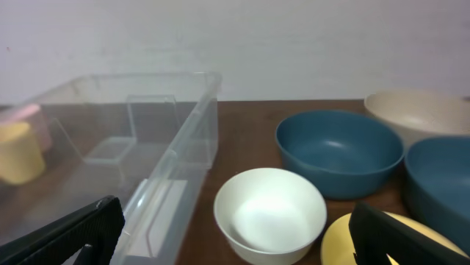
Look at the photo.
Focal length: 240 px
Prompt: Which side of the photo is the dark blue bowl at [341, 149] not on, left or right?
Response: left

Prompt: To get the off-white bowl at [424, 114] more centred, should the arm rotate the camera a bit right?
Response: yes

